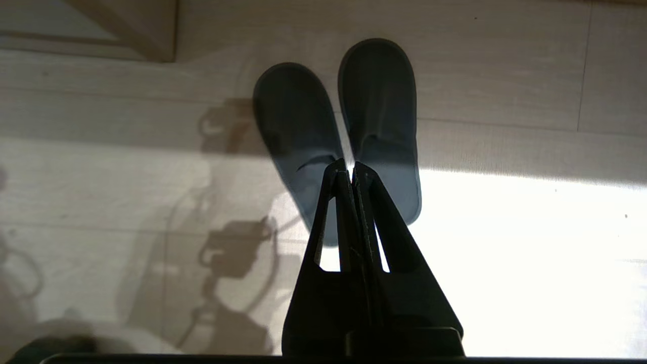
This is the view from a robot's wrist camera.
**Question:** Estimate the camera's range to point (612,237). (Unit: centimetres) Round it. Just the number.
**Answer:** 50

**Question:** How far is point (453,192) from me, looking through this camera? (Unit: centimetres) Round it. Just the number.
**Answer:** 49

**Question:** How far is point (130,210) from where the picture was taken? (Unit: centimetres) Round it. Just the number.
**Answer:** 47

